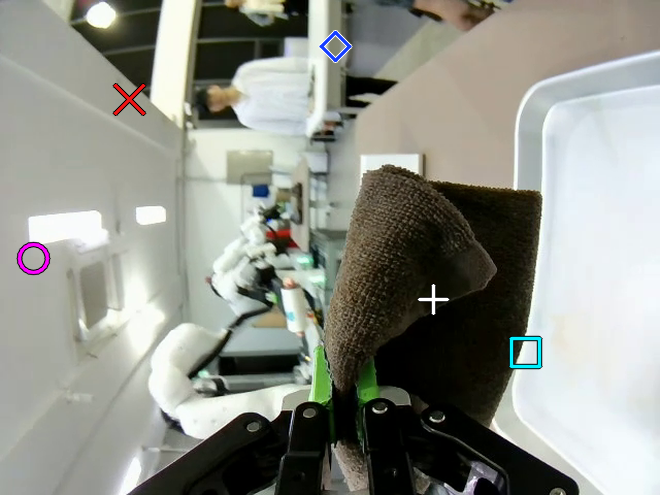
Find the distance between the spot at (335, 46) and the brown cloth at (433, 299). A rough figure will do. 185 cm.
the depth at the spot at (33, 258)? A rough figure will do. 185 cm.
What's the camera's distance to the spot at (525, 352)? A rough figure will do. 35 cm.
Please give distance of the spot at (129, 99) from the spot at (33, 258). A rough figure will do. 237 cm.
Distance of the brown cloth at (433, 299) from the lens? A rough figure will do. 12 cm.
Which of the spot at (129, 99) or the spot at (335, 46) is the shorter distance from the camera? The spot at (335, 46).
